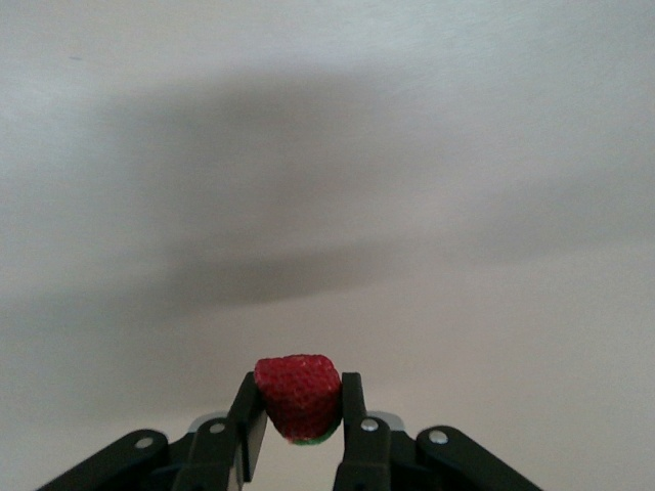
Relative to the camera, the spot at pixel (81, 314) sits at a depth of 11.7 inches.
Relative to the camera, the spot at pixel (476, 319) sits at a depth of 11.5 inches.
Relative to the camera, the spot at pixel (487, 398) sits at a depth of 12.8 inches.
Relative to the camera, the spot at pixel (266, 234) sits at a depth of 10.5 inches.
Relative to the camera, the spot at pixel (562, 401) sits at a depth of 12.8 inches.
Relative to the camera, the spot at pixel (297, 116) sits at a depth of 9.2 inches.
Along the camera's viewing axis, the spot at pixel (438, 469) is 3.9 inches out.
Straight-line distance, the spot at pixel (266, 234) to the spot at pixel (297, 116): 3.2 inches.
